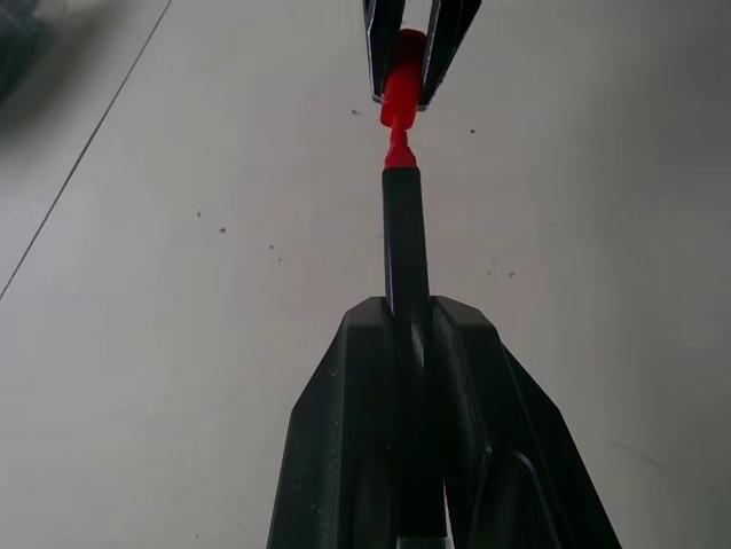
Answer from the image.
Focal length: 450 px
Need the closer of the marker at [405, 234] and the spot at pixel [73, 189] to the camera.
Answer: the marker at [405, 234]
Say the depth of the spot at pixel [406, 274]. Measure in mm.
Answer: about 95 mm
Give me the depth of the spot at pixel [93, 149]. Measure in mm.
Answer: about 272 mm
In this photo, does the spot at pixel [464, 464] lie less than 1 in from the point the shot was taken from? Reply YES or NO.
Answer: NO
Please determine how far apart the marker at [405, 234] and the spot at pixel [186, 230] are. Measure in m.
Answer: about 0.149 m
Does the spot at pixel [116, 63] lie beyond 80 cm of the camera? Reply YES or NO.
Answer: NO
